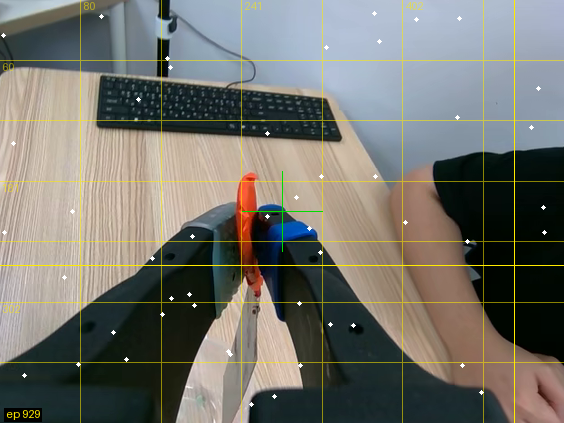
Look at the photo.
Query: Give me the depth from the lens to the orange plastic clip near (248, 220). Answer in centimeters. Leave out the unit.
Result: 11.7
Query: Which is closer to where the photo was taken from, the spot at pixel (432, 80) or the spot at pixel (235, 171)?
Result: spot at pixel (235, 171)
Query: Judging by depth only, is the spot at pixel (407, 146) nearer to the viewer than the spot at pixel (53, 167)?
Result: No.
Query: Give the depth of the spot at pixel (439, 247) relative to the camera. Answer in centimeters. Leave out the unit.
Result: 47.9
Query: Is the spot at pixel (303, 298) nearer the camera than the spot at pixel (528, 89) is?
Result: Yes.
